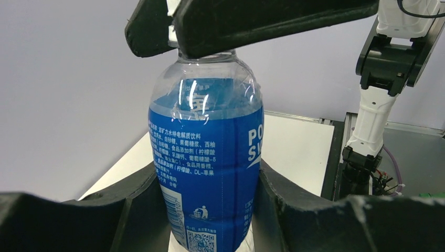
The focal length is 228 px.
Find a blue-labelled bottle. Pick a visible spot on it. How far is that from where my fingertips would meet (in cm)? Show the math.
Where the fingertips would meet: pixel (213, 154), depth: about 14.9 cm
Blue-labelled bottle: pixel (207, 157), depth: about 8.1 cm
Ahead = object depth - fingertip depth = 8.1 - 14.9 = -6.8 cm
Right of the fingertips: about 0.0 cm
Down from the fingertips: about -0.7 cm
Total distance = sqrt(ahead^2 + right^2 + down^2) = sqrt((-6.8)^2 + 0.0^2 + (-0.7)^2) = 6.8 cm
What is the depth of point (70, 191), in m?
0.717
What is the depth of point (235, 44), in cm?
6.8
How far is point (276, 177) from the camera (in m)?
0.098
